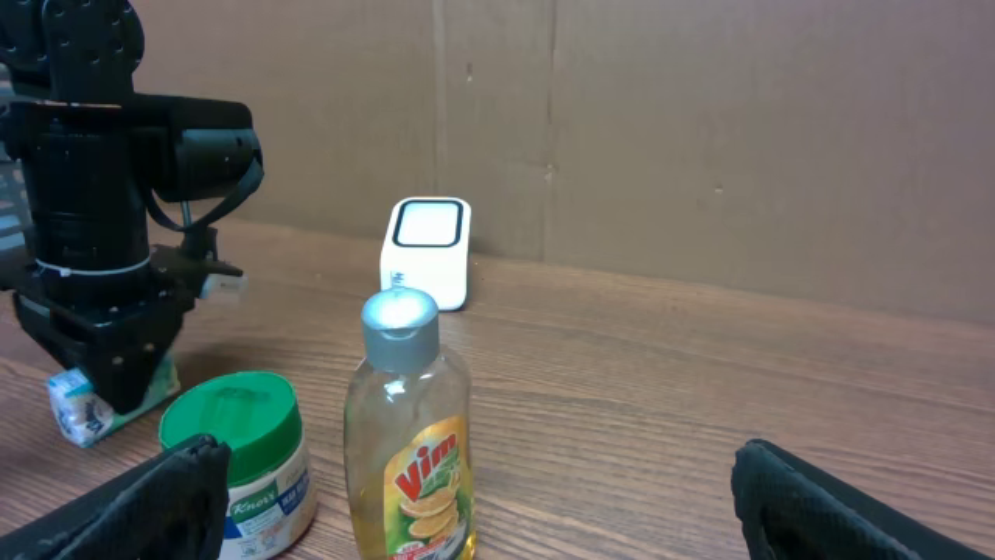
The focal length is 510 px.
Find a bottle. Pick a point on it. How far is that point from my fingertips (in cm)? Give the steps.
Where the fingertips would meet: pixel (492, 463), depth ~ 9.5 cm
Bottle: pixel (409, 467), depth ~ 21.9 cm
Forward = object depth - fingertip depth = 21.9 - 9.5 = 12.4 cm
Right of the fingertips ~ -3.6 cm
Down from the fingertips ~ 4.8 cm
Distance = sqrt(forward**2 + right**2 + down**2) = sqrt(12.4**2 + (-3.6)**2 + 4.8**2) = 13.8 cm
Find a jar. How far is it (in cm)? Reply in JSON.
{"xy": [240, 406], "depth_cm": 26.6}
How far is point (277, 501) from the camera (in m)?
0.26
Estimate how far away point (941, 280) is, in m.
0.51
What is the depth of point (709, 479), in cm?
33.0
